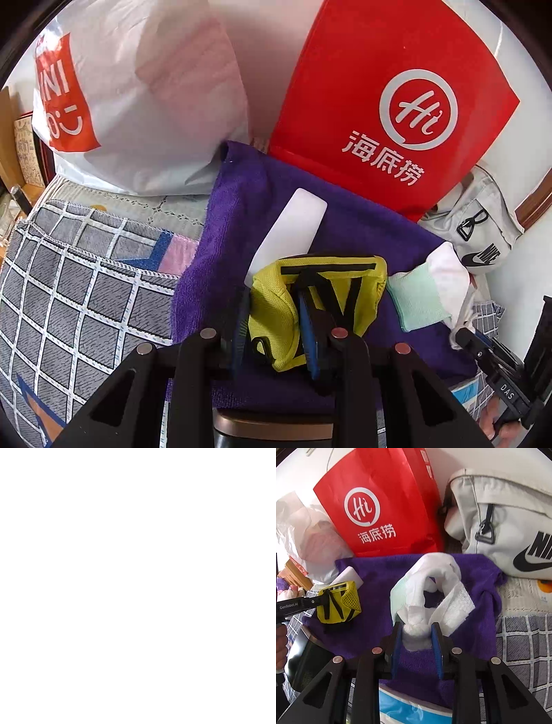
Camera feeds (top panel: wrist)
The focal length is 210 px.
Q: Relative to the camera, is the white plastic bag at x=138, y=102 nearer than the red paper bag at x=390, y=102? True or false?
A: true
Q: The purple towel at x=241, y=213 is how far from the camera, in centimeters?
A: ~16.6 centimeters
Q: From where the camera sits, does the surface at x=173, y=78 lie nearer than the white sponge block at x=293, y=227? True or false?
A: true
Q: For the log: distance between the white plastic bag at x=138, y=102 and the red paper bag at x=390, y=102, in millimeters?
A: ~187 millimeters
